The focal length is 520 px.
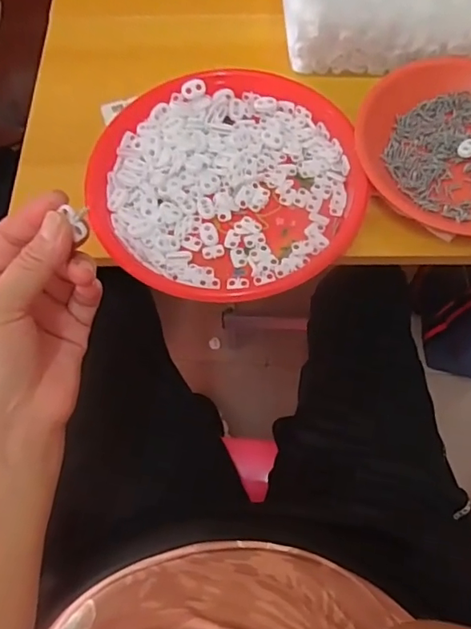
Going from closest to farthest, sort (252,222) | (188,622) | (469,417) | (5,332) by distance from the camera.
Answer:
(5,332)
(188,622)
(252,222)
(469,417)

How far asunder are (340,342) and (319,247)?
13.3cm

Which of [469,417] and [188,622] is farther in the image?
[469,417]

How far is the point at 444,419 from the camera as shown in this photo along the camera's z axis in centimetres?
89.9

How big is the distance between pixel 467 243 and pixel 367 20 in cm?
22.6

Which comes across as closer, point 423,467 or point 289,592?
point 289,592

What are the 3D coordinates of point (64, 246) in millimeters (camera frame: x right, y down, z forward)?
(-87, -34, 278)

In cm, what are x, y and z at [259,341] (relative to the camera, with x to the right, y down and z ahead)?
(4.2, 5.0, 90.9)

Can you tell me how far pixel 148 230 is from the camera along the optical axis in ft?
1.51

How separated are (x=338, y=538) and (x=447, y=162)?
0.36 m

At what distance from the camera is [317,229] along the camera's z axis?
461 millimetres

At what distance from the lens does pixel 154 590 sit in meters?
0.34

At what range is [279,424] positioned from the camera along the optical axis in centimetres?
55.3

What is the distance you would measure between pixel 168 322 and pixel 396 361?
26.91 inches

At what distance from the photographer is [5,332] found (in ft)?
0.87

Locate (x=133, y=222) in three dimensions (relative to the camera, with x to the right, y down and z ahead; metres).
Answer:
(-0.086, -0.077, 0.461)

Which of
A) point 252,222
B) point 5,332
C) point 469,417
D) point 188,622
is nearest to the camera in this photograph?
point 5,332

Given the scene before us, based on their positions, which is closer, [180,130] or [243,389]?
[180,130]

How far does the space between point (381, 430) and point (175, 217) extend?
10.86 inches

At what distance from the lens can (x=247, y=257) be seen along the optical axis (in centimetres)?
45.4

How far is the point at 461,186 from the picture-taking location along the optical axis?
1.532ft

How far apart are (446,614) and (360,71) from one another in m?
0.50

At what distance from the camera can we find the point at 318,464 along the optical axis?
49.5 centimetres
